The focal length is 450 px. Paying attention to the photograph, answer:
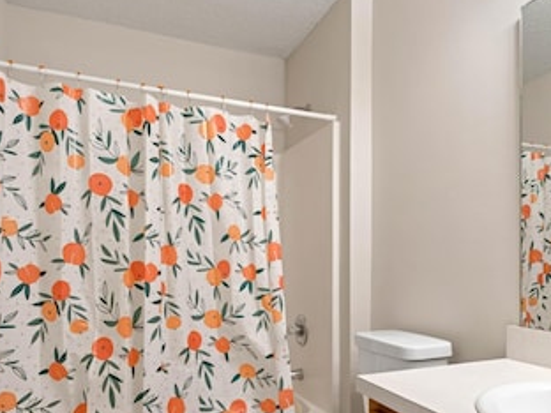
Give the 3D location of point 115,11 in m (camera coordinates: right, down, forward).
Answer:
(-0.81, -0.99, 2.61)

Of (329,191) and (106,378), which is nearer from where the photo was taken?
(106,378)

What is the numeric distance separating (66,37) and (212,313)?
175cm

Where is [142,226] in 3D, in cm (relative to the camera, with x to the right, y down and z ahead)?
(-52, 10, 185)

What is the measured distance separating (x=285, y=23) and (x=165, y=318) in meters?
1.75

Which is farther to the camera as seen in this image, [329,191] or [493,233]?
[329,191]

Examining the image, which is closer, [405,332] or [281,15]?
[405,332]

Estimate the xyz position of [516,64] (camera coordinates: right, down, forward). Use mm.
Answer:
(771, -441, 1428)

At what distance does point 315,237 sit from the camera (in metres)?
2.47

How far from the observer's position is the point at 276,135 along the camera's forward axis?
3.03 meters

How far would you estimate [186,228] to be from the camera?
192cm

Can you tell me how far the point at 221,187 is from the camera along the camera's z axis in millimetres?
2003

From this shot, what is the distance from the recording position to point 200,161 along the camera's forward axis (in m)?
1.98

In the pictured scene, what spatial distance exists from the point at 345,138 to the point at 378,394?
57.7 inches

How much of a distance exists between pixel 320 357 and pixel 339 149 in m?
1.09

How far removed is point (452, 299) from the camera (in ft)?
5.20

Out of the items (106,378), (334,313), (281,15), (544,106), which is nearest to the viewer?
(544,106)

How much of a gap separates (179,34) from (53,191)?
4.66 ft

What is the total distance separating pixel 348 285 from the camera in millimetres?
2103

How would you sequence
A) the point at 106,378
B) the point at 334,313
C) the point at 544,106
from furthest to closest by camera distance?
the point at 334,313 > the point at 106,378 > the point at 544,106

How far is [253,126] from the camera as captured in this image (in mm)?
2097

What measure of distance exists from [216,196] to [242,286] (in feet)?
1.33

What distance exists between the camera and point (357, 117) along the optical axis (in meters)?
2.20
